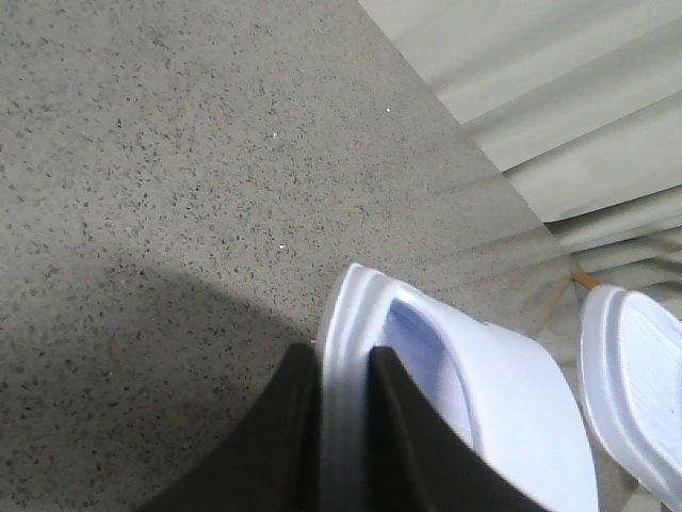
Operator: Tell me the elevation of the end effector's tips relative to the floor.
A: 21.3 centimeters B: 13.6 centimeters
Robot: B
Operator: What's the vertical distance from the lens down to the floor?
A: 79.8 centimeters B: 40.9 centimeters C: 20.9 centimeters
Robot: C
